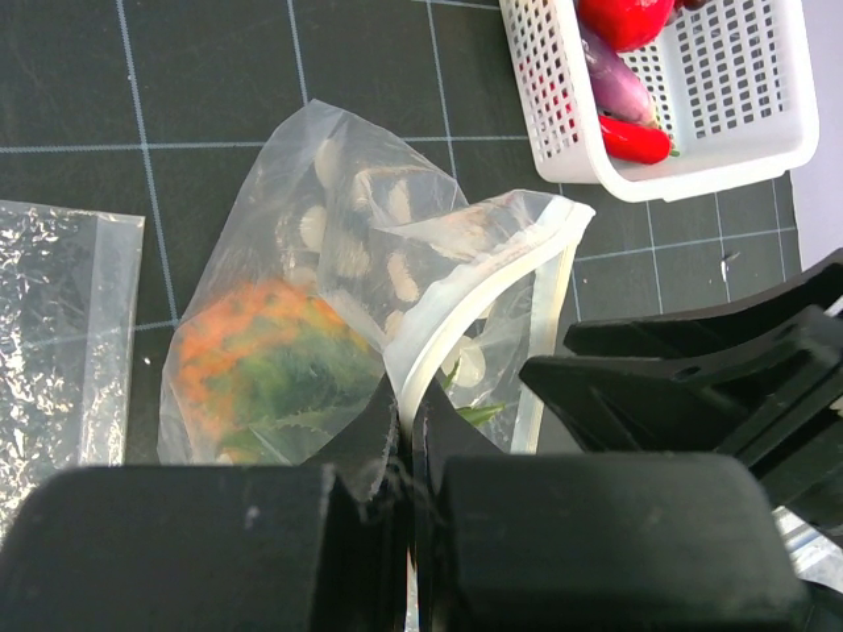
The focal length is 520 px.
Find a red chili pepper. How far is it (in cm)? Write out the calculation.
Position in the image: (636, 144)
Endpoints: (629, 159), (637, 125)
Span in pixels = √((637 - 629)² + (159 - 125)²) = 35 px
Physical span ≈ 2.9 cm
Distance = focal length · physical span / span in pixels = 520 · 2.9 / 35 = 43.1 cm
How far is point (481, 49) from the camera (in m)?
0.41
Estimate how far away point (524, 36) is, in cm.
38.8
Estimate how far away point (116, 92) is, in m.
0.30
